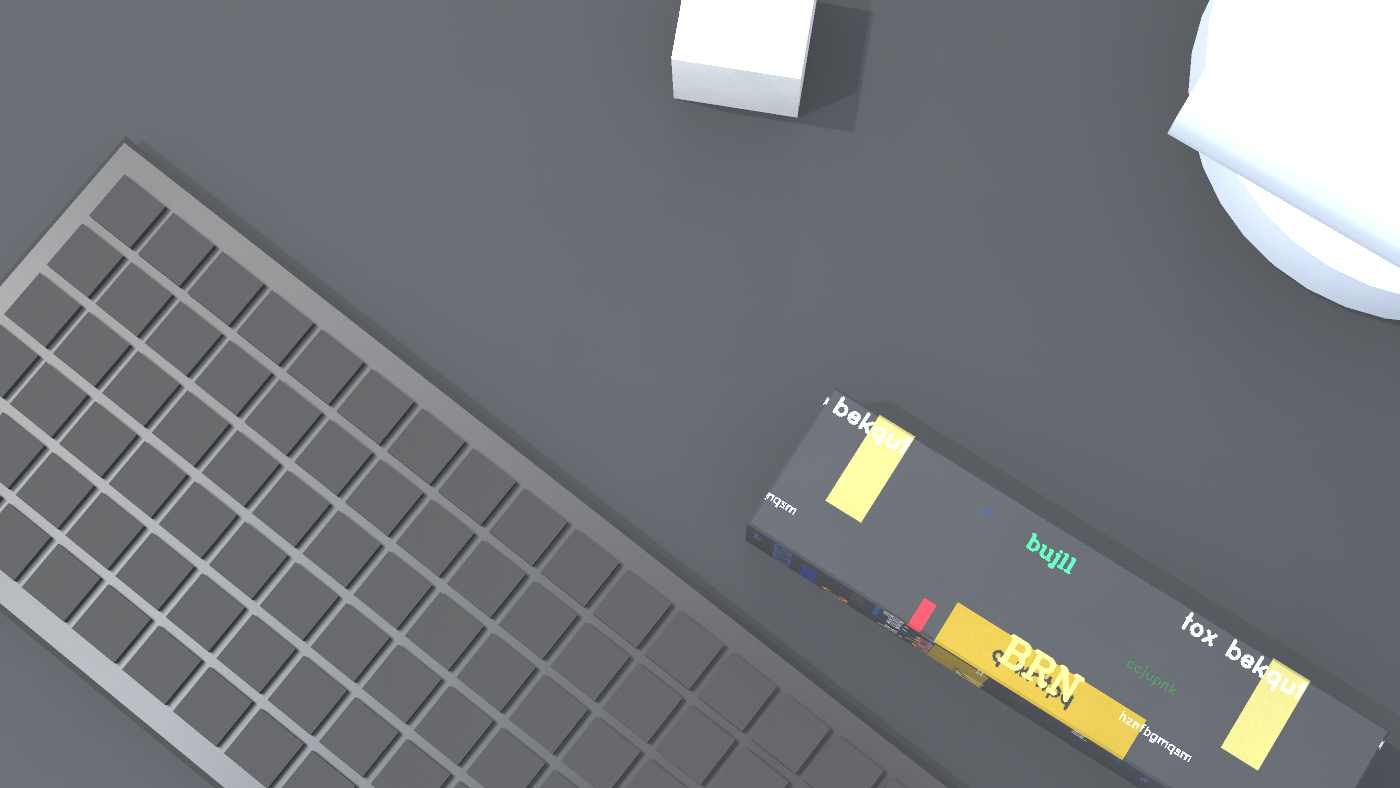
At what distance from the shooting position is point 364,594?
70.1 centimetres

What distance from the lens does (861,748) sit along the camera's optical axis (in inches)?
27.33

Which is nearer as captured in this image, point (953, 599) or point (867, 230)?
point (953, 599)

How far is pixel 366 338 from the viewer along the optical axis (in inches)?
28.30

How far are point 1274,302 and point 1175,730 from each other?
140mm

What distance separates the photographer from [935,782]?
692 millimetres

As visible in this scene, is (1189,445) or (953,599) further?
(1189,445)

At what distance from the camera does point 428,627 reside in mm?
699

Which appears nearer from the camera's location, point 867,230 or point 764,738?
point 764,738

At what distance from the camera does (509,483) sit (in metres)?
0.707

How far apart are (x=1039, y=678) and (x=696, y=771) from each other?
0.099 m

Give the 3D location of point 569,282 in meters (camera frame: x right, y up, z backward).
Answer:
(-0.039, 0.033, -0.736)

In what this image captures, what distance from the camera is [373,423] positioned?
711mm

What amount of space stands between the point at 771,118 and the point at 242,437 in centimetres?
18.5

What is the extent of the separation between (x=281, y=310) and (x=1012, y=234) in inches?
8.58

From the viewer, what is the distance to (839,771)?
690 mm

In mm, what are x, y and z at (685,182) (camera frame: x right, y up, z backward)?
(-4, 64, -742)
